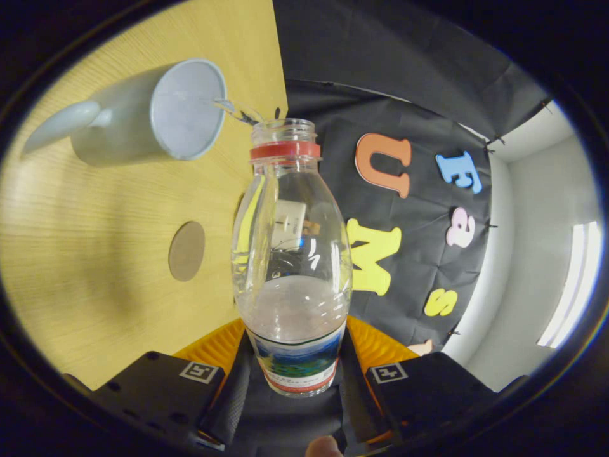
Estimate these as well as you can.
Of the tilted bottle seen at (291, 254) and the spot at pixel (452, 140), which has the smaller depth? The tilted bottle seen at (291, 254)
The coaster seen at (186, 250) is how far from the camera in m? 0.334 m
Give me the direct distance from the coaster seen at (186, 250) to the tilted bottle seen at (291, 254). Give it in m. 0.326 m
